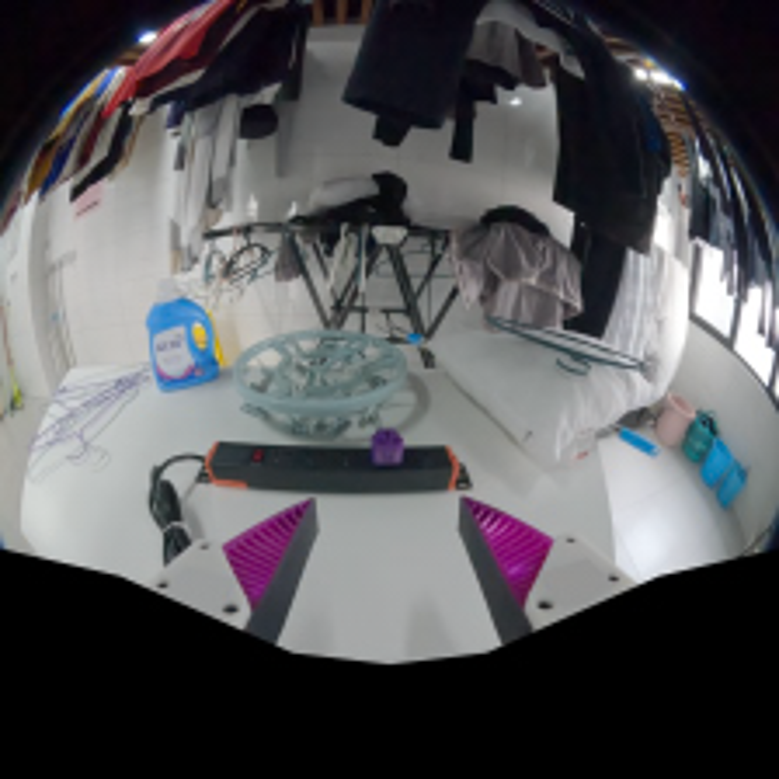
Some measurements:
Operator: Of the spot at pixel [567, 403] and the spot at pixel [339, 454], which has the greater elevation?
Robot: spot at pixel [567, 403]
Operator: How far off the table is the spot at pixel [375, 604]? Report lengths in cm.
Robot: 0.0
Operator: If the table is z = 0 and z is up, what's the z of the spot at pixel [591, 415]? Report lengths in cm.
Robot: 9.6
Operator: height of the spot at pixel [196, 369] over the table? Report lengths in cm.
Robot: 3.7
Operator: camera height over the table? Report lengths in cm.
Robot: 30.3
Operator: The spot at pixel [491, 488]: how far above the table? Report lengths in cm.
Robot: 0.0
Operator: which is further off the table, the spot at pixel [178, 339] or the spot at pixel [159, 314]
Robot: spot at pixel [159, 314]
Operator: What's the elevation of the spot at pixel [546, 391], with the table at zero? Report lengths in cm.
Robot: 11.8
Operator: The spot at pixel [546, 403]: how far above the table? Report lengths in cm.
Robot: 10.7
